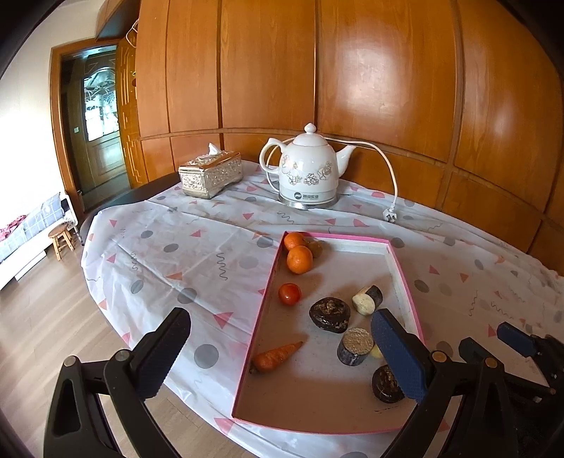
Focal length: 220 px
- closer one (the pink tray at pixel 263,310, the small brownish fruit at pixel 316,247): the pink tray
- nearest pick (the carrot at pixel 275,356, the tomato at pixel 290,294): the carrot
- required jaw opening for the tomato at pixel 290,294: 3 cm
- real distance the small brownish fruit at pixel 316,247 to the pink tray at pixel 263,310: 14 cm
